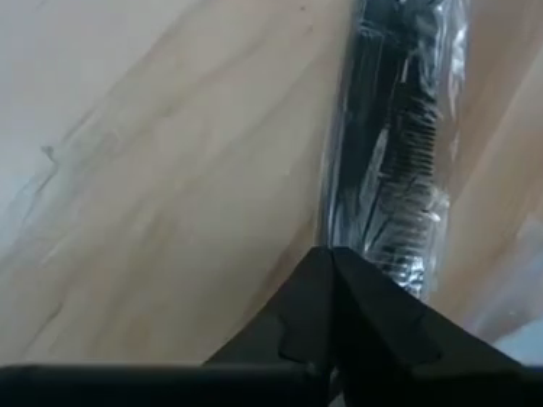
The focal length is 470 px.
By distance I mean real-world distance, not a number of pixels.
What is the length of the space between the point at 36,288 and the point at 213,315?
30mm

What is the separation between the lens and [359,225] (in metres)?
0.100

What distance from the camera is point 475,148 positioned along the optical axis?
0.364ft

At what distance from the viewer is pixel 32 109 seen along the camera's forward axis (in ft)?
0.266

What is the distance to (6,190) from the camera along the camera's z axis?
7.9 centimetres

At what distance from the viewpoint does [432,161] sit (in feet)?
0.351

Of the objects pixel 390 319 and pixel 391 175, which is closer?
pixel 390 319

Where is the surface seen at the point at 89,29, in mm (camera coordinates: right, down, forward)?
(-33, -31, 84)

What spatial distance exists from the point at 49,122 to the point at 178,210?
27 millimetres

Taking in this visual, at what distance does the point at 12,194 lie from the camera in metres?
0.079

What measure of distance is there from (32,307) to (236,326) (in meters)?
0.035

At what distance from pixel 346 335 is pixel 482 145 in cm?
6.0

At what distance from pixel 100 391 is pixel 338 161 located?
74mm

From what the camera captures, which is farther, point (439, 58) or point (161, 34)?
point (439, 58)

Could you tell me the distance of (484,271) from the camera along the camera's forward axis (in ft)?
0.356

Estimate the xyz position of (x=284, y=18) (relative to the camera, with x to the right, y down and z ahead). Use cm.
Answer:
(0.3, -3.9, 9.7)

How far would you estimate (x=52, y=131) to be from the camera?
8.1 cm

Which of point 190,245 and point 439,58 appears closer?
point 190,245

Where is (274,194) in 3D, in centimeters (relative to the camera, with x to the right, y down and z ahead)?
(0.1, -0.2, 9.3)

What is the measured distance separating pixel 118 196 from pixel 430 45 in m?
0.078

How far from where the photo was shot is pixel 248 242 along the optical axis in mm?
91
